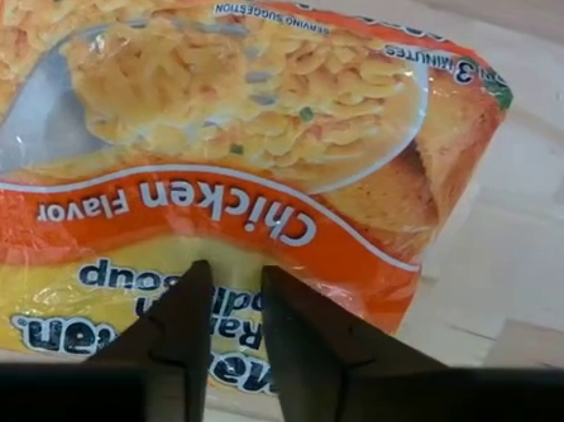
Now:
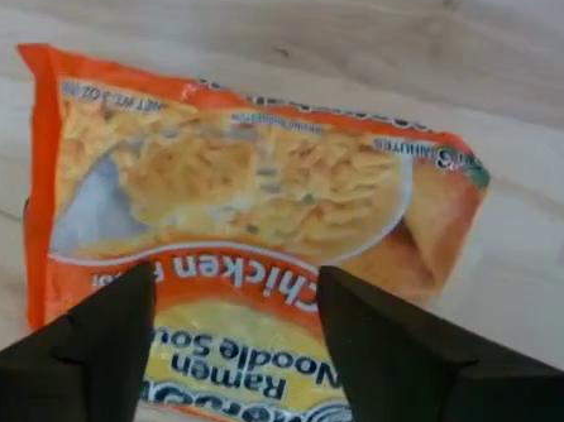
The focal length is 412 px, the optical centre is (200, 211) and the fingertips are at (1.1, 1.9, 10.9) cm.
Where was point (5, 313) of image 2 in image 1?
out of view
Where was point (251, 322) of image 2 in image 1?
[230, 260]
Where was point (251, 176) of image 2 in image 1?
[237, 83]
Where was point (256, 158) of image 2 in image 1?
[244, 61]
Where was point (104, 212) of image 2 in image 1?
[53, 125]
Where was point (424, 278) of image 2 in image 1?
[427, 213]
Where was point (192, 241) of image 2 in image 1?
[163, 164]
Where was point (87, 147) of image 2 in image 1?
[31, 37]
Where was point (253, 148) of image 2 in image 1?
[242, 48]
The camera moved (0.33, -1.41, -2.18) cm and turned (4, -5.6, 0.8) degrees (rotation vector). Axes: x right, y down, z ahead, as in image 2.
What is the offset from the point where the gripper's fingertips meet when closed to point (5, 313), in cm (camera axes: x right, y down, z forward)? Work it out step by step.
Same point in image 1: out of view, so can't triangulate
Estimated depth ≈ 16.3 cm
Right of the camera = (x - centre x) * depth / focal length = (5 - 200) * 16.3 / 412 = -7.7 cm
Down from the camera = (y - centre y) * depth / focal length = (313 - 211) * 16.3 / 412 = 4.0 cm
Offset = (right, down, depth) - fingertips = (-7.7, 4.0, 16.3) - (1.1, 1.9, 10.9) = (-8.8, 2.1, 5.4) cm
Would closing now pinch that exact spot? no
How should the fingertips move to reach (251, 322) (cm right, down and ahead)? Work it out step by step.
Same point in image 1: (230, 260)
Lens distortion: small
Without the rotation = (230, 260) rotated by (-4, 5.6, -0.8) degrees = (272, 290)
Disparity in y = 290 - 322 = -32 px
Pixels from centre = 290 - 211 = 79 px
Depth = (focal length * move down - pixels from centre * move ahead) / disparity = (412 * (-1.41) - 79 * (-2.18)) / (-32) = (-580.92 - (-172.22)) / (-32) = -408.7 / (-32) = 12.8 cm
Right of the camera = (x - centre x) * depth / focal length = (251 - 200) * 12.8 / 412 = 1.6 cm
Down from the camera = (y - centre y) * depth / focal length = (322 - 211) * 12.8 / 412 = 3.4 cm
Offset = (right, down, depth) - fingertips = (1.6, 3.4, 12.8) - (1.1, 1.9, 10.9) = (0.5, 1.5, 1.9) cm
Would closing now pinch that exact spot? no
